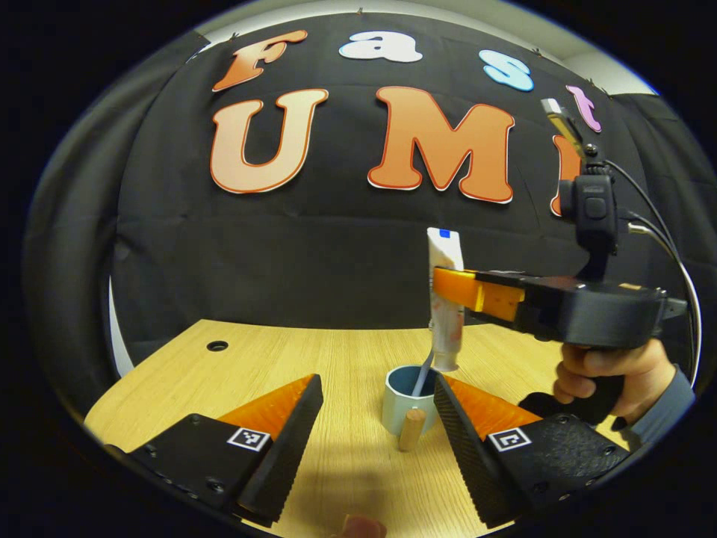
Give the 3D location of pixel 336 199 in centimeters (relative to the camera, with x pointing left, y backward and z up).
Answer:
(5.1, -51.4, 17.8)

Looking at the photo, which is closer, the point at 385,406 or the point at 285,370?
the point at 385,406

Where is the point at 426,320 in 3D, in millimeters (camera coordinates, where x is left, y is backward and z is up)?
(-184, -622, -162)

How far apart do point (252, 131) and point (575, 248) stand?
1008 millimetres

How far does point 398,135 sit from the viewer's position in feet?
1.52

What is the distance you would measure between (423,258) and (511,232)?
0.27 meters

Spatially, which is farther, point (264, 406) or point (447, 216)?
point (447, 216)

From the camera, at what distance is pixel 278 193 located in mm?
506

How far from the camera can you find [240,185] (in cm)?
49.5

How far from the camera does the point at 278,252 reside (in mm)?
550

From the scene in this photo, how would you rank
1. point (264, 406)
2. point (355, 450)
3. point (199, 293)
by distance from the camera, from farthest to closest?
1. point (199, 293)
2. point (355, 450)
3. point (264, 406)

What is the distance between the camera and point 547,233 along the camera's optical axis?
0.53 metres

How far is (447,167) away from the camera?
48.9 centimetres

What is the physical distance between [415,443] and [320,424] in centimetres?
15.0

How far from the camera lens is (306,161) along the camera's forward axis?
48.3 cm

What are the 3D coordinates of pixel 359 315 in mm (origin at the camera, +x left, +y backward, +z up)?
(-2, -608, -137)

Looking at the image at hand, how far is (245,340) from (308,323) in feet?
0.59

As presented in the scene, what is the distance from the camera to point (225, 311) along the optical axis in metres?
0.60

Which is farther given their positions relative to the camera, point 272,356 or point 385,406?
point 272,356

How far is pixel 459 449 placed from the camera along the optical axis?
7.2 cm

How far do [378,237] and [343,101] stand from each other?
1.289 ft

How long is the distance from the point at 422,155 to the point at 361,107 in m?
0.20

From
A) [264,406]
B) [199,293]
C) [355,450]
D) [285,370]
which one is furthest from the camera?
[199,293]
